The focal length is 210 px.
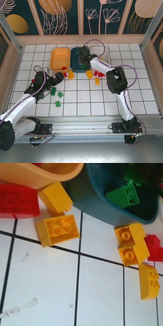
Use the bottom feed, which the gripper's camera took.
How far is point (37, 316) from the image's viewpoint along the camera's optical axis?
24.2 cm

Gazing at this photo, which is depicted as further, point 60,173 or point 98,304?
point 98,304

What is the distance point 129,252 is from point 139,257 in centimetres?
1.9

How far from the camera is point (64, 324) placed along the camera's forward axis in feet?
0.866

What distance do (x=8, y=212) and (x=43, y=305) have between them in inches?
4.42

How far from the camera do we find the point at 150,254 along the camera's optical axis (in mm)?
384

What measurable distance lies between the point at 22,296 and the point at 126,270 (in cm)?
19.5

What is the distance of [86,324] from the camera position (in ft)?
0.942

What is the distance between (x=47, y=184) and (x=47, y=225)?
48 millimetres

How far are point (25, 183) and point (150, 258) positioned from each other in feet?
0.931

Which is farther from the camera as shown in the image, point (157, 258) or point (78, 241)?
point (157, 258)

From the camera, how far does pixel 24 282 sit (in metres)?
0.238

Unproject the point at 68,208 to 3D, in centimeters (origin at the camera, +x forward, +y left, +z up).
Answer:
(28.5, 1.7, 4.9)

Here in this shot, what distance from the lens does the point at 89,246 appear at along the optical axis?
0.316 meters

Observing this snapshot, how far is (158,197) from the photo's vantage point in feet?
1.138

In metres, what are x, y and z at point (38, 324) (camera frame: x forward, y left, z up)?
(0.241, 0.048, -0.089)

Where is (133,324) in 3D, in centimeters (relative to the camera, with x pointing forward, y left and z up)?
(35.3, -8.5, -13.0)

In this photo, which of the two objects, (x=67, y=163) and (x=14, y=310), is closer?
(x=14, y=310)

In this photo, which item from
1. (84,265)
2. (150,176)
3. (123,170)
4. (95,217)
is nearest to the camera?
(150,176)

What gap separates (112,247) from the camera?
35.2 centimetres

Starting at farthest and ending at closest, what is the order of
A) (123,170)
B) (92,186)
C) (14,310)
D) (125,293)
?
1. (123,170)
2. (125,293)
3. (92,186)
4. (14,310)

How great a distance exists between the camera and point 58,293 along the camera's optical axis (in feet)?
0.873

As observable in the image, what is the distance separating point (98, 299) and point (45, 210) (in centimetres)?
14.6
